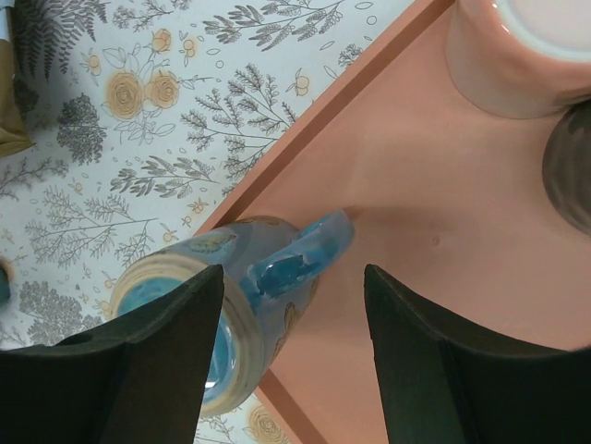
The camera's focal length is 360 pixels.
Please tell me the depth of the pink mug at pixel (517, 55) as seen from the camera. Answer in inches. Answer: Somewhere near 5.2in.
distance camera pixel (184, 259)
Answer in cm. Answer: That's 16.3cm.
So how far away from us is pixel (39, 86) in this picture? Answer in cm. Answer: 33.8cm, roughly.
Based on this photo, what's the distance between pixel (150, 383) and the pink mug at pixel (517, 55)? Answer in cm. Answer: They're about 15.8cm apart.
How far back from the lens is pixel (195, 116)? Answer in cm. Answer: It's roughly 29.2cm from the lens.
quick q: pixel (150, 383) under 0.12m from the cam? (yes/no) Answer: Yes.
